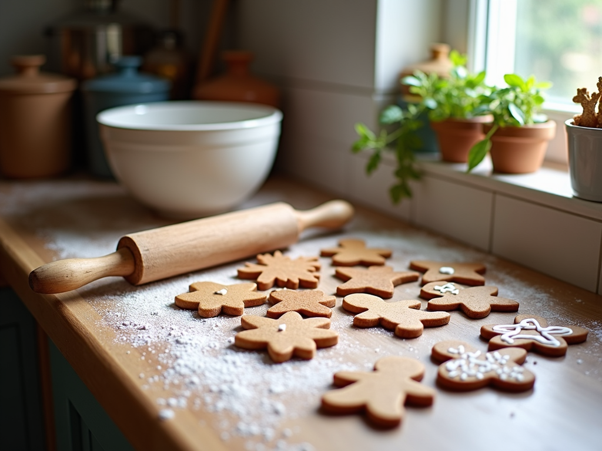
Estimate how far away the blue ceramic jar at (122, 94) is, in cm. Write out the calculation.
Endpoints: (163, 78), (93, 173)
True size ≈ 27.4 cm
Apparent size = √((163 − 93)² + (173 − 78)²) = 118 px
Focal length ≈ 610 px
Distance from the camera = focal length × true size ÷ apparent size = 610 × 27.4 ÷ 118 = 141.6 cm
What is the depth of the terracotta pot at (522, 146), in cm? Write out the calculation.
Endpoints: (491, 137), (554, 136)
True size ≈ 10.1 cm
Apparent size = √((554 − 491)² + (137 − 136)²) = 63 px
Distance from the camera = focal length × true size ÷ apparent size = 610 × 10.1 ÷ 63 = 97.8 cm
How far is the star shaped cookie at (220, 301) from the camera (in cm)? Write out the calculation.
Endpoints: (174, 299), (266, 299)
True size ≈ 12.0 cm
Apparent size = 266 − 174 = 92 px
Distance from the camera = focal length × true size ÷ apparent size = 610 × 12.0 ÷ 92 = 79.6 cm
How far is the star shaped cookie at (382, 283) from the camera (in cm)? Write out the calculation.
Endpoints: (336, 276), (419, 276)
True size ≈ 11.7 cm
Apparent size = 419 − 336 = 83 px
Distance from the camera = focal length × true size ÷ apparent size = 610 × 11.7 ÷ 83 = 86.0 cm
